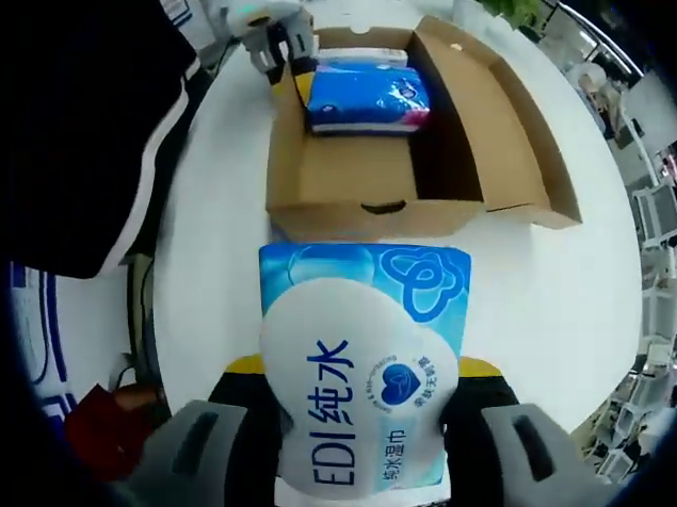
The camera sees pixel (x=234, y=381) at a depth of 7 centimeters.
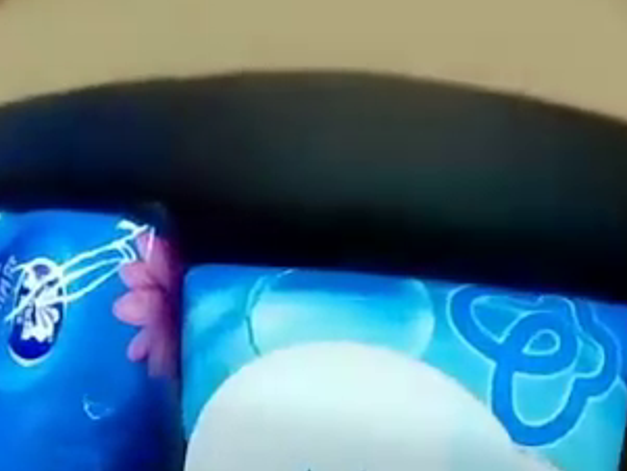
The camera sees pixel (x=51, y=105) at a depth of 7 centimeters.
